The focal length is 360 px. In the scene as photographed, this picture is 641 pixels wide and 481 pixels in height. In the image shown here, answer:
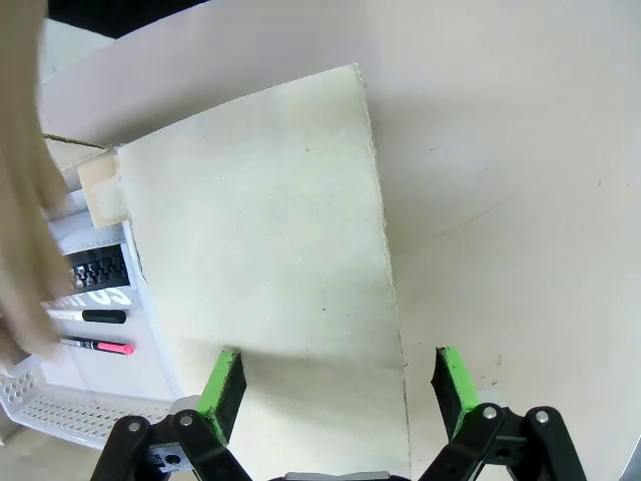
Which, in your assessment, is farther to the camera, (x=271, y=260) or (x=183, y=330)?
(x=183, y=330)

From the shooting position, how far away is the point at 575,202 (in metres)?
0.224

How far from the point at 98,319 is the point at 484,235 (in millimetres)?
333

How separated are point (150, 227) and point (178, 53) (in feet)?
0.575

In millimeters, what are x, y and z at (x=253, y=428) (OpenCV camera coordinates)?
(-31, 82, 151)

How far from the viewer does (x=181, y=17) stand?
0.755ft

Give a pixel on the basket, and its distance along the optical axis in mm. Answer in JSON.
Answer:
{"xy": [70, 395], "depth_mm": 328}

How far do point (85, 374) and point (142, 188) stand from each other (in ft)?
1.018

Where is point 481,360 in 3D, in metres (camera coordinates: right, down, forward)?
(0.128, 0.089, 0.262)

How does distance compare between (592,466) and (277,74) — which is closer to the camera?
(277,74)

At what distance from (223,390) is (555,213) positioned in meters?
0.247

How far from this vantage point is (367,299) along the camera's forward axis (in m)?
0.123

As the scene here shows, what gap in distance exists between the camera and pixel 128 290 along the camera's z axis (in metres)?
0.271

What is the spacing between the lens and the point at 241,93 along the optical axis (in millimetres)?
239

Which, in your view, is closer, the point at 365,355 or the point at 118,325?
the point at 365,355

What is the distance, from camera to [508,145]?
0.731 ft

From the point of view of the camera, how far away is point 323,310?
0.419 feet

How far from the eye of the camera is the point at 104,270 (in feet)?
0.843
